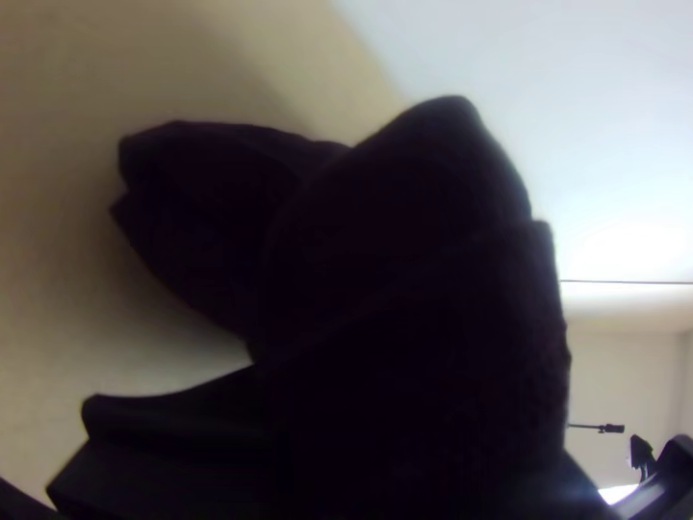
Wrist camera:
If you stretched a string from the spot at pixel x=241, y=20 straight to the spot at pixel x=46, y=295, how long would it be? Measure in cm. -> Approximately 19.3 centimeters.
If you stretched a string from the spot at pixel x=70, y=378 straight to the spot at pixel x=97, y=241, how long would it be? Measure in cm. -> Approximately 6.1 centimeters.
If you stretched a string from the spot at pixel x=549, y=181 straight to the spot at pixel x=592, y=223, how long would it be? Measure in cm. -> Approximately 23.0 centimeters.
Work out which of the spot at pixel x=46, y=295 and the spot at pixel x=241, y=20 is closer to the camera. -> The spot at pixel x=46, y=295.
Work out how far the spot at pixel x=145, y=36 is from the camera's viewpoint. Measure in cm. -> Approximately 11.7 centimeters.
